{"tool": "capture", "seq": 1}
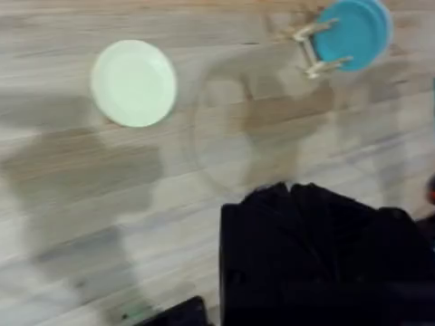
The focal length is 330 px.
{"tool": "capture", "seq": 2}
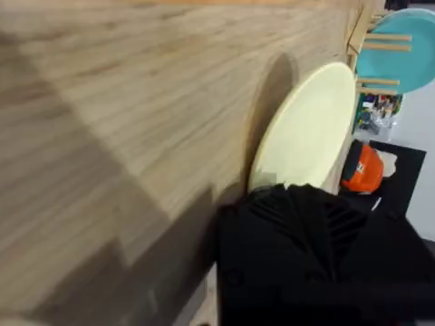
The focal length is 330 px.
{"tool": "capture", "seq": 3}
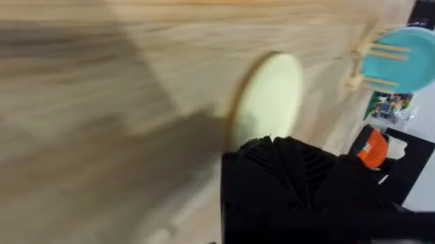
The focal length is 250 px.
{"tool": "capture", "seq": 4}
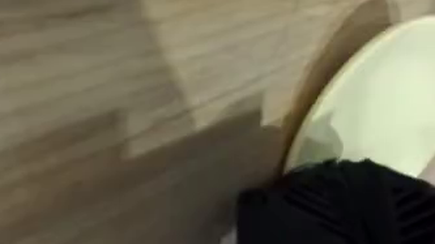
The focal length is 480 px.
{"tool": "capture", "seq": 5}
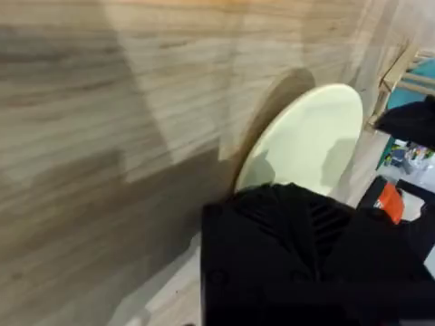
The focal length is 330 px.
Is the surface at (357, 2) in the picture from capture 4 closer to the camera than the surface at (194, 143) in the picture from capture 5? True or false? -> False.
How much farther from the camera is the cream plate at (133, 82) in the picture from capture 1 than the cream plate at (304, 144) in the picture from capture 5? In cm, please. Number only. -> 22.6
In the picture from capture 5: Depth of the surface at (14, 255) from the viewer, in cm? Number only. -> 8.8
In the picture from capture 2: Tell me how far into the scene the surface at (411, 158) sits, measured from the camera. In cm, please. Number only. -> 236.9
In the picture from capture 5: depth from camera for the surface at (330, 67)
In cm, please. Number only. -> 25.0
